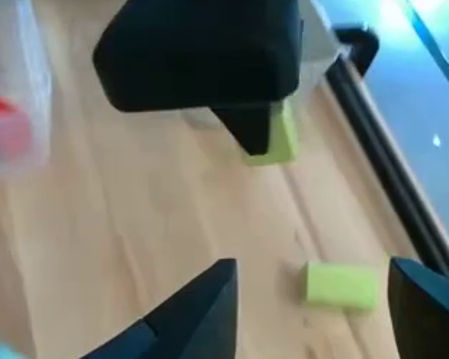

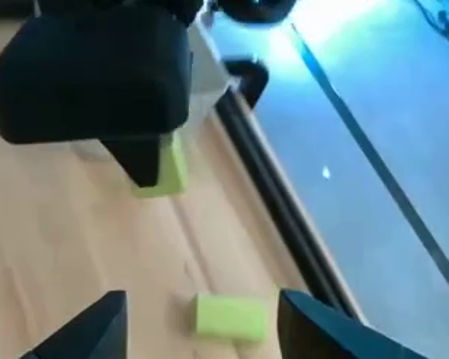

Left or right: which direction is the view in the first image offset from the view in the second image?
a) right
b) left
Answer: b)
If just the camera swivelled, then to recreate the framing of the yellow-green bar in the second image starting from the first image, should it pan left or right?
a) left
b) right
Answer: b)
